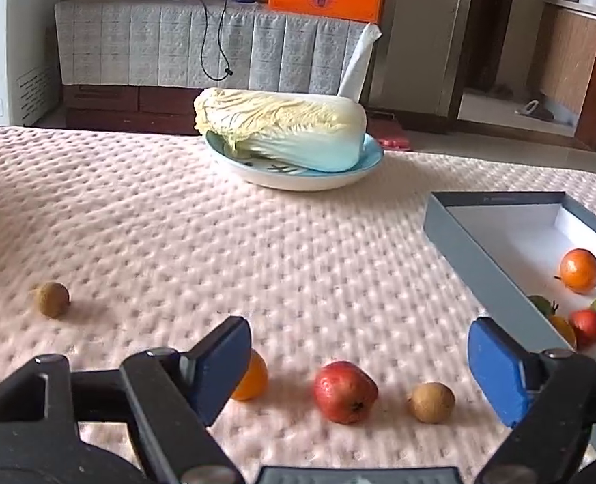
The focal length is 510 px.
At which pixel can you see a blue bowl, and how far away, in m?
(305, 179), 0.505 m

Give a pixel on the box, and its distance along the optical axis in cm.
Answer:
[458,244], 41.9 cm

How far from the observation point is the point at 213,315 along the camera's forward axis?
0.354 m

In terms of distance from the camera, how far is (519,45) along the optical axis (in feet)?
10.889

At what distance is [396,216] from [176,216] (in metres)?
0.219

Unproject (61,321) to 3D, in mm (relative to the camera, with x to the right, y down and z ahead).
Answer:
(-165, 56, 324)

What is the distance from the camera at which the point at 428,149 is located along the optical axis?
2167mm

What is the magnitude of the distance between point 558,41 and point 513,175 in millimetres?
3092

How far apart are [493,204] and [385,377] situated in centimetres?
25.8

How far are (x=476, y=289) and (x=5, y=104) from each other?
180.9 centimetres

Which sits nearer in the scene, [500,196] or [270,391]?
[270,391]

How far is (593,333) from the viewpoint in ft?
1.061

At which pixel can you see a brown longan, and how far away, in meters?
(431, 402), 0.275 meters

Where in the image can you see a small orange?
[253, 378]

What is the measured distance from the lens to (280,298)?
378 millimetres

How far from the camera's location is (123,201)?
48.0 centimetres

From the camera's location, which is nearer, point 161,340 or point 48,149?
point 161,340

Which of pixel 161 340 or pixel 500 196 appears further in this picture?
pixel 500 196

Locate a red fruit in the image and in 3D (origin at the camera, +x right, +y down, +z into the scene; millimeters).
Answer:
(345,392), at (25, 82, 268)

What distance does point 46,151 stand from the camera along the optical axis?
0.556m

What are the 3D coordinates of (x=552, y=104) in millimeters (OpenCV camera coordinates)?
(1755, -946, 3129)

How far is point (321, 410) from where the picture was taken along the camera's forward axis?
0.274 meters
